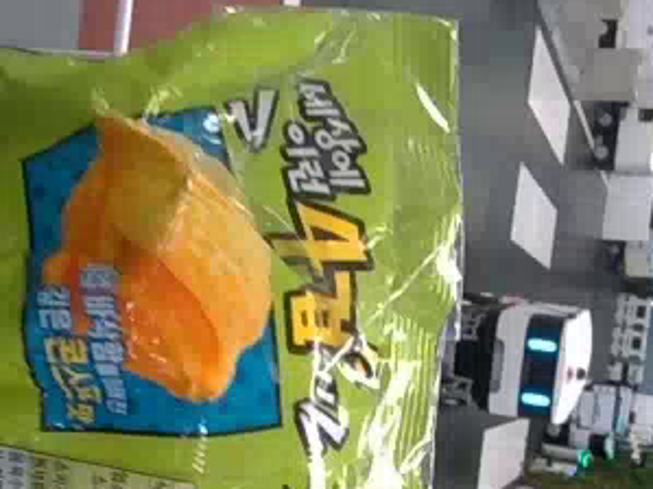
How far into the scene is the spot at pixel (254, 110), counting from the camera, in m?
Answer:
Approximately 0.178 metres
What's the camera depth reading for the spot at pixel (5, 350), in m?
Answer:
Approximately 0.161 metres
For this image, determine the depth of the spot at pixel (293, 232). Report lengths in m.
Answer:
Approximately 0.173 metres
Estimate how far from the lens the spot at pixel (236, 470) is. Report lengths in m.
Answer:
Approximately 0.166 metres
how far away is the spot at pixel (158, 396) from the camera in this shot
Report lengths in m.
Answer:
Approximately 0.162 metres
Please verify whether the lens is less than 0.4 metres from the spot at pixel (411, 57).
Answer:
Yep
